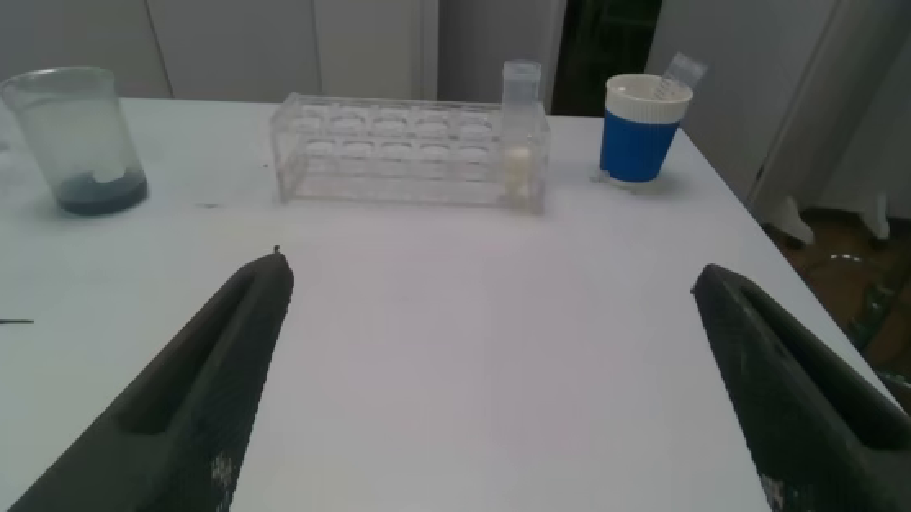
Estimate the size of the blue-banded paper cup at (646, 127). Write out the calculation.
Physical size ≈ 10.1 cm
Opposite edges: (641, 182), (651, 76)
Size in the image = √((651 − 641)² + (182 − 76)²) = 106 px
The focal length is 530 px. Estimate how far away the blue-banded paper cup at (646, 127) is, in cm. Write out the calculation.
Depth = focal length × physical size / size in the image = 530 × 10.1 / 106 = 50.5 cm
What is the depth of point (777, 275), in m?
0.42
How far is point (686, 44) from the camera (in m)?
1.40
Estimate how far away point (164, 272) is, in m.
0.40
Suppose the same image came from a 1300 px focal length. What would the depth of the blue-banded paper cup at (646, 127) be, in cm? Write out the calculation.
Depth = focal length × physical size / size in the image = 1300 × 10.1 / 106 = 123.9 cm
